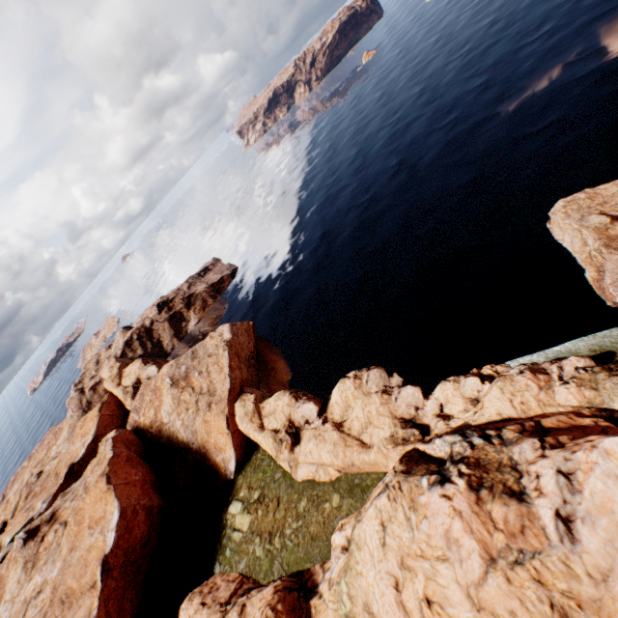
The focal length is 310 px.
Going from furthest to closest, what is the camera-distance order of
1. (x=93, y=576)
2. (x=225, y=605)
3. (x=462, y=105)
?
(x=462, y=105)
(x=93, y=576)
(x=225, y=605)

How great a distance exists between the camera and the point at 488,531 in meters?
14.8

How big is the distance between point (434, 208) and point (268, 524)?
44769mm

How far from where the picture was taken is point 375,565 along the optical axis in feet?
55.7

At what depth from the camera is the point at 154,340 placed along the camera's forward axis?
78.6 m

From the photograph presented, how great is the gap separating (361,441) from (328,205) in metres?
54.2

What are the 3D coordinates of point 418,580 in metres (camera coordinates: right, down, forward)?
(5.45, 13.50, 15.35)

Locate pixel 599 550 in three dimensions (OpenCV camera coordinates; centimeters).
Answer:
(1254, 1045, 1335)

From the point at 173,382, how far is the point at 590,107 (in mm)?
67767

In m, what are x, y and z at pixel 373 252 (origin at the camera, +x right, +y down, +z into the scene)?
(10.12, -8.90, 48.69)

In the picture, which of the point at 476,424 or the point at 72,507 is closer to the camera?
the point at 476,424

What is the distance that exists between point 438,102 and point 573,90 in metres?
27.4

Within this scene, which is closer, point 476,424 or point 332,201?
point 476,424

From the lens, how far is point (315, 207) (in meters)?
73.4

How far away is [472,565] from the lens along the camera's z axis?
14.5 meters

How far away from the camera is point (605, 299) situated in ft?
81.7

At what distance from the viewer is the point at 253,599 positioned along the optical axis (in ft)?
73.2

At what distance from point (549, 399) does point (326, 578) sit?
19.4 metres

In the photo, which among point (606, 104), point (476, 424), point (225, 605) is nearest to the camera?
point (476, 424)

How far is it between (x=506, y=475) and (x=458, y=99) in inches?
2645

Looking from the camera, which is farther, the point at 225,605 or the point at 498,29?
the point at 498,29

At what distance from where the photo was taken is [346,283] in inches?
1912

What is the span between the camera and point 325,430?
31109 millimetres
